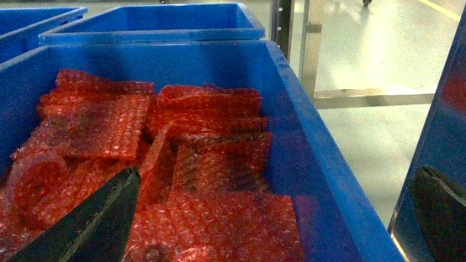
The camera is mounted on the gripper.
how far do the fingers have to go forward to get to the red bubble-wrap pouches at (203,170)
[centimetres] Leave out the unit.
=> 20.2
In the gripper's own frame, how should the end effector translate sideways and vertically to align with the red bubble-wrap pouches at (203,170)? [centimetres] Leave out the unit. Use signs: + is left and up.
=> [+5.4, -17.9]
